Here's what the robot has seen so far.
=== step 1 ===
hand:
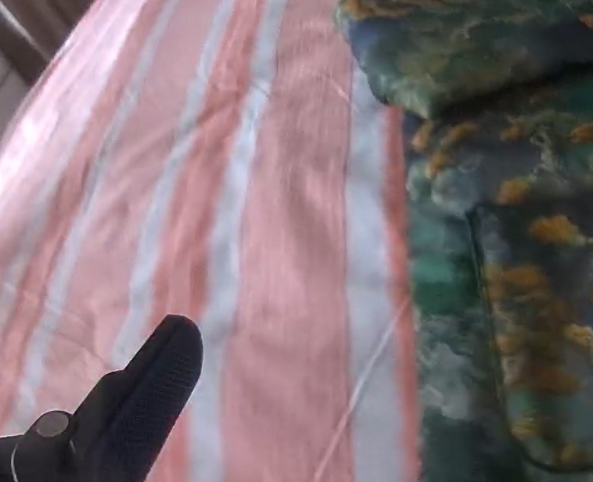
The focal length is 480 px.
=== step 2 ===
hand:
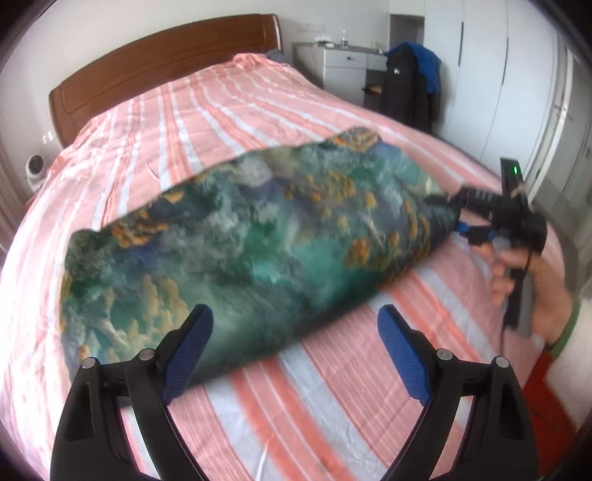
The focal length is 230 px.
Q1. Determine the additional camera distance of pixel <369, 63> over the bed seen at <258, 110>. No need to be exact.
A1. I'd say 567 millimetres.

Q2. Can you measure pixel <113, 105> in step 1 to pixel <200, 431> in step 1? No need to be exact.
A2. roughly 435 millimetres

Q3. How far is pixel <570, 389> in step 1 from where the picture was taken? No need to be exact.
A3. Around 186 millimetres.

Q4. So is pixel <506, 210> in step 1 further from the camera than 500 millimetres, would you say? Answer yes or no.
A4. No

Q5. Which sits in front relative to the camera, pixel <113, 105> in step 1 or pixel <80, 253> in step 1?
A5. Pixel <80, 253> in step 1 is the nearer one.

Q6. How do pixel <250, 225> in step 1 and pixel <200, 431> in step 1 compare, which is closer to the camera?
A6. Should be pixel <200, 431> in step 1.

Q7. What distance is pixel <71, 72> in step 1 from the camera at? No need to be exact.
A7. I'd estimate 735 millimetres.

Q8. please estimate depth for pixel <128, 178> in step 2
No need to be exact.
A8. Approximately 476 millimetres.

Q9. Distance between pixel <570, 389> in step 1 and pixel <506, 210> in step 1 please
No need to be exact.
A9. The distance is about 104 millimetres.

